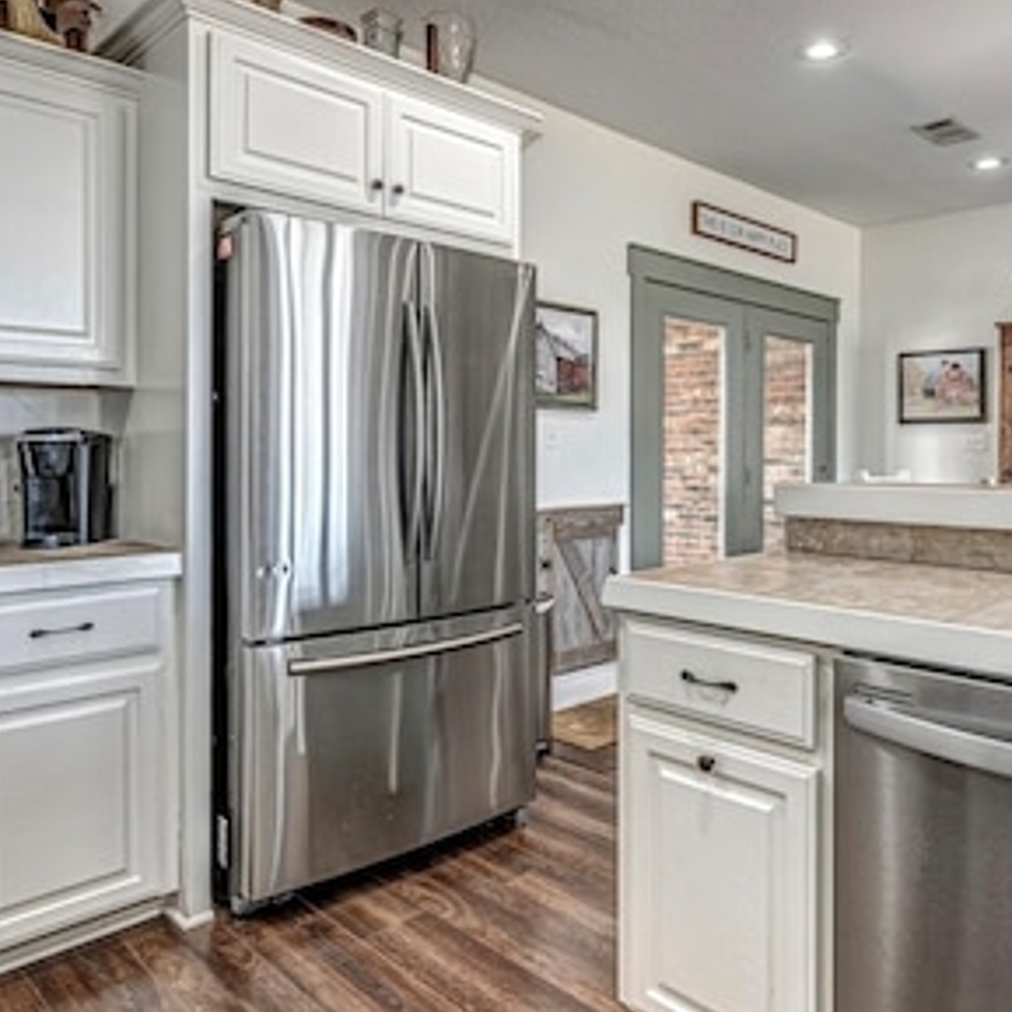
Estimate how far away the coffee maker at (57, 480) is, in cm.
227.0
